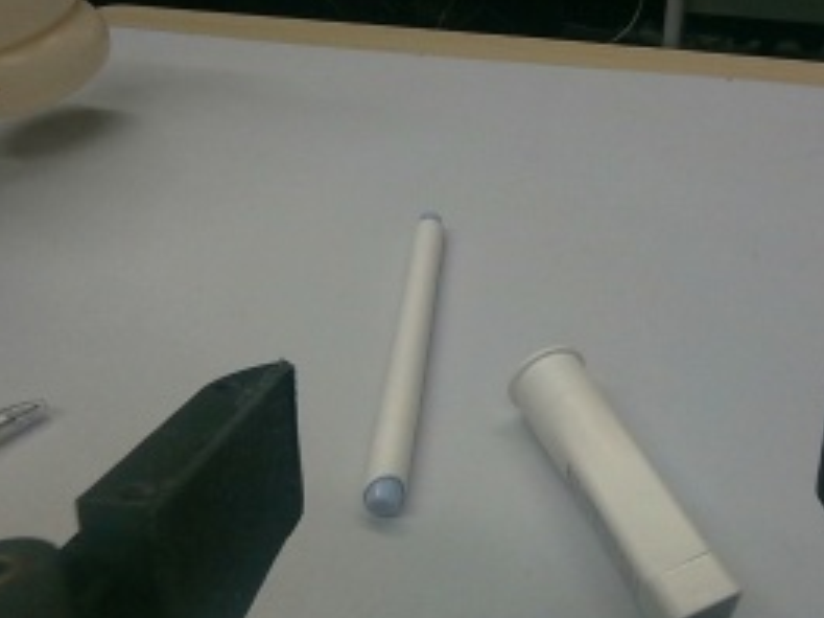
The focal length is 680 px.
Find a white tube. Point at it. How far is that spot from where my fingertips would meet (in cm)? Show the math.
Where the fingertips would meet: at (550, 408), depth ≈ 11.2 cm
White tube: at (684, 588), depth ≈ 15.3 cm
Ahead = object depth - fingertip depth = 15.3 - 11.2 = 4.1 cm
Right of the fingertips ≈ 3.4 cm
Down from the fingertips ≈ 4.4 cm
Total distance = sqrt(ahead^2 + right^2 + down^2) = sqrt(4.1^2 + 3.4^2 + 4.4^2) = 6.9 cm
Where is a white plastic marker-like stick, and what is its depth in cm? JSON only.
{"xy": [399, 412], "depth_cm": 21.3}
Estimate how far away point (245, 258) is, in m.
0.296
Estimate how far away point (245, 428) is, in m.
0.078
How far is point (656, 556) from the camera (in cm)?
15.9
